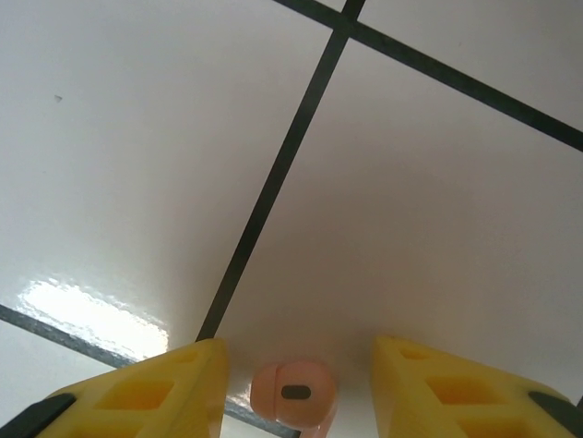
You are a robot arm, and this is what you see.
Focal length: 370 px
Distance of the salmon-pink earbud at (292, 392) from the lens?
That's 84 millimeters.
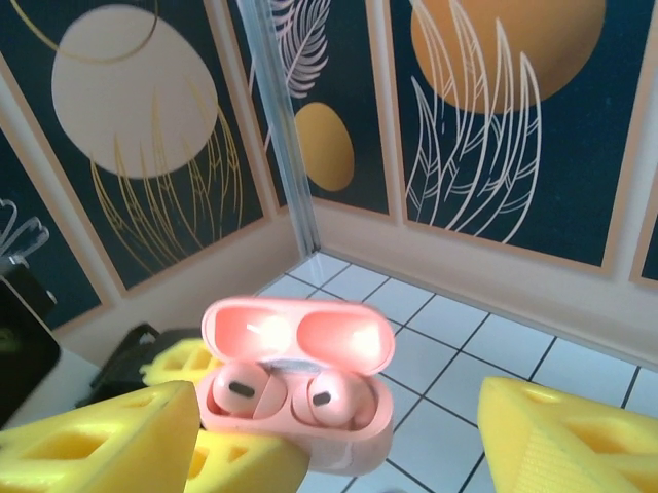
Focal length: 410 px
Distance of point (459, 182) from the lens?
That's 622 millimeters.
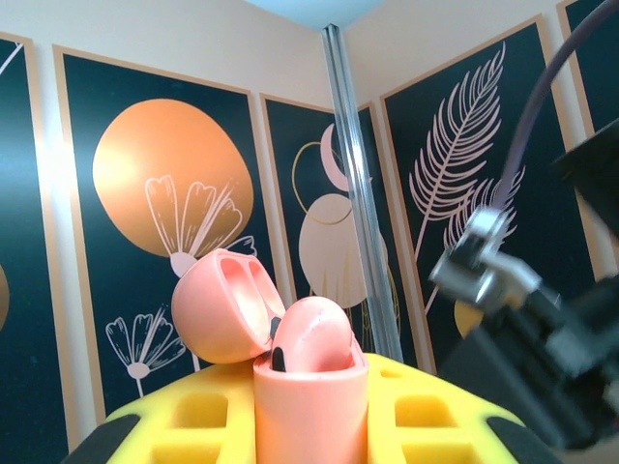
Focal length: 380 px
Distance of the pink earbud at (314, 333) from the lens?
That's 76 millimeters.
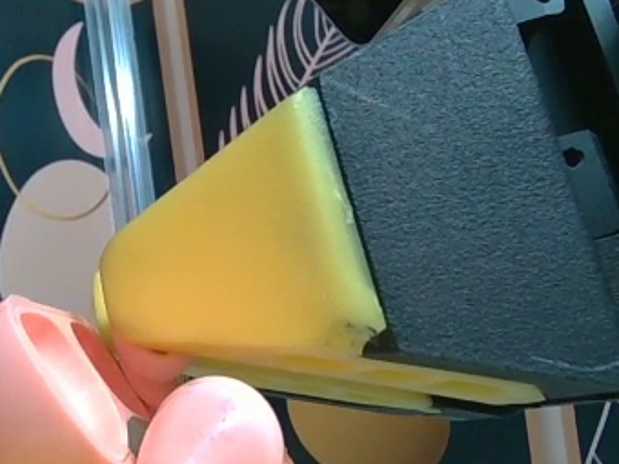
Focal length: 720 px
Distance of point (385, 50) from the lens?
That's 96 millimeters.
